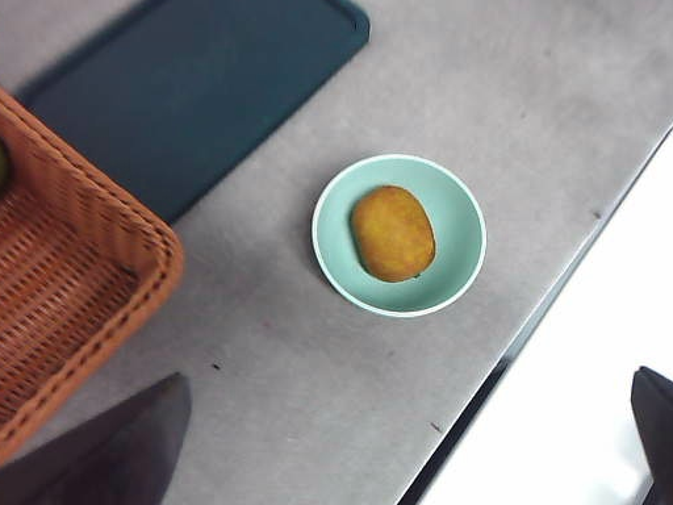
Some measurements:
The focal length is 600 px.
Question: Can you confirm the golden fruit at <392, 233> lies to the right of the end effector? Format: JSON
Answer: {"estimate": false}

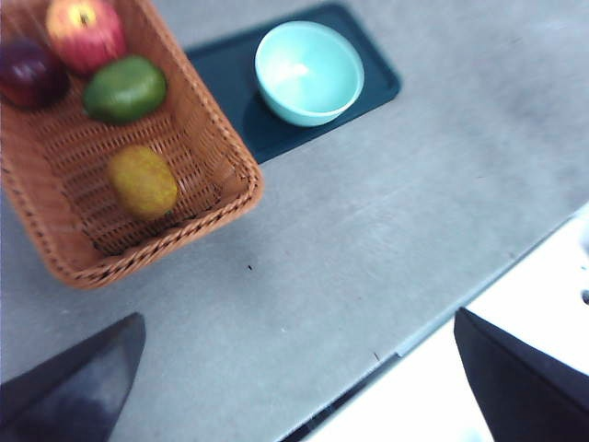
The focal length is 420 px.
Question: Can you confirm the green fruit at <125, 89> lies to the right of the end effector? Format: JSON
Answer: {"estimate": false}

